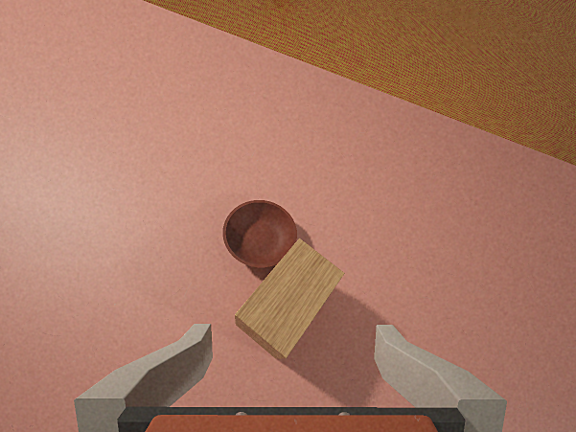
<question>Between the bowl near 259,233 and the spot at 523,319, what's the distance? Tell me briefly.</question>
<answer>Looks like 32.8 centimeters.</answer>
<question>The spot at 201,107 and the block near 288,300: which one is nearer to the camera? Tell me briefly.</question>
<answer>The block near 288,300, by the look of it.</answer>
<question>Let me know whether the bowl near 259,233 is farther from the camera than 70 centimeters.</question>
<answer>No</answer>
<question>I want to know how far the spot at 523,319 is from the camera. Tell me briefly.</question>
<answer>The spot at 523,319 sits about 31.3 centimeters away.</answer>
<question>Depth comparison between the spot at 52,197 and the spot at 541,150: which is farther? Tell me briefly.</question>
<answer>The spot at 541,150 sits farther back.</answer>
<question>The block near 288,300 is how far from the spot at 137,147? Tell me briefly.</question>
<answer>About 26.0 centimeters.</answer>
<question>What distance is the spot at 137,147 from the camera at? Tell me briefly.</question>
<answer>About 33.9 centimeters from the camera.</answer>
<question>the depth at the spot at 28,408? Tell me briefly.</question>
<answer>Somewhere near 21.6 centimeters.</answer>
